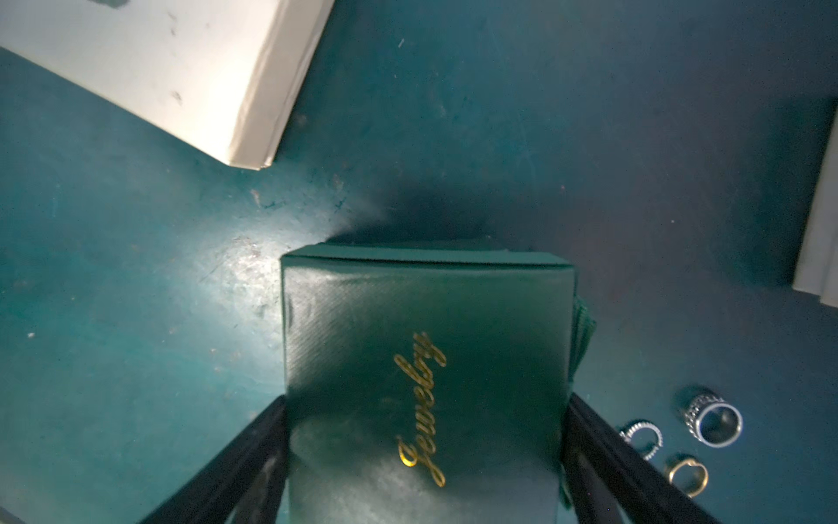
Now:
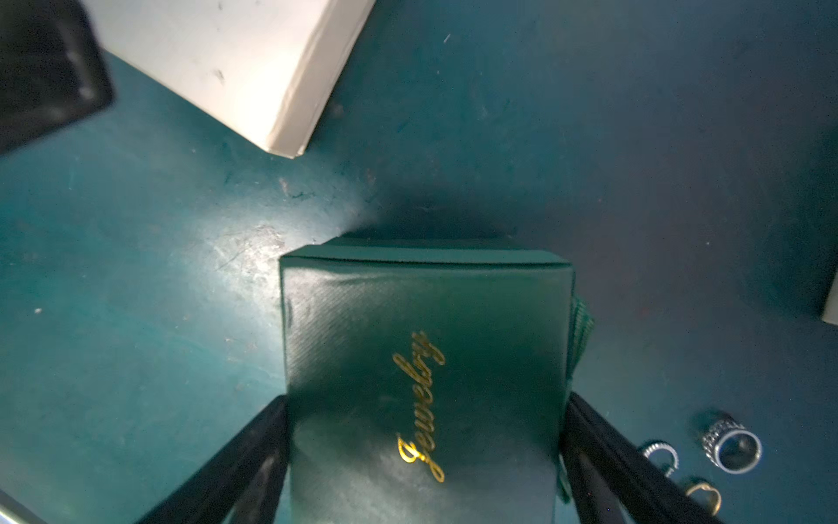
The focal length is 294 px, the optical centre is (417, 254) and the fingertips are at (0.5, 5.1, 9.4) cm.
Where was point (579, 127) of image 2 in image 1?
[537, 118]
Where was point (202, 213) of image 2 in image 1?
[180, 229]
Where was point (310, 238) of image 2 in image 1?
[284, 245]
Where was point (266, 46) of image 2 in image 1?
[218, 65]
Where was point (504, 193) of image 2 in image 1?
[469, 188]
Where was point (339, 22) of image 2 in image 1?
[290, 36]
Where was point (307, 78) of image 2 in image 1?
[261, 92]
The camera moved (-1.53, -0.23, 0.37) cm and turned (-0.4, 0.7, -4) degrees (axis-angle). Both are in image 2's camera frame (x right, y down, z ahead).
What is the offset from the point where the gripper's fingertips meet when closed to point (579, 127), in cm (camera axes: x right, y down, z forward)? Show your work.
In image 1: (537, 118)
Lens distortion: small
With the camera's turn undone = (537, 118) rotated by (0.4, -0.7, 4) degrees = (542, 125)
Shift in x = 542 - 579 = -37 px
Pixels from centre = 542 - 417 = 125 px
Depth = (focal length * move right - pixels from centre * move ahead) / shift = (294 * (-1.53) - 125 * 0.37) / (-37) = (-449.82 - 46.25) / (-37) = -496.07 / (-37) = 13.4 cm
Right of the camera: about 7.4 cm
Down from the camera: about -5.4 cm
Offset = (right, down, depth) - fingertips = (7.4, -5.4, 13.4) - (0.5, 5.1, 9.4) = (6.9, -10.5, 4.0) cm
Between the fingers? no
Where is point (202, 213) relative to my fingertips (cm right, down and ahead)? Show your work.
In image 1: (180, 229)
Lens distortion: small
With the camera's turn undone = (180, 229) rotated by (0.4, -0.7, 4) degrees = (176, 210)
Shift in x = 176 - 202 = -26 px
Pixels from centre = 176 - 417 = -241 px
Depth = (focal length * move right - pixels from centre * move ahead) / shift = (294 * (-1.53) - (-241) * 0.37) / (-26) = (-449.82 - (-89.17)) / (-26) = -360.65 / (-26) = 13.9 cm
Right of the camera = (x - centre x) * depth / focal length = (202 - 417) * 13.9 / 294 = -10.2 cm
Down from the camera = (y - centre y) * depth / focal length = (213 - 254) * 13.9 / 294 = -1.9 cm
Offset = (right, down, depth) - fingertips = (-10.2, -1.9, 13.9) - (0.5, 5.1, 9.4) = (-10.7, -7.0, 4.5) cm
Between the fingers? no
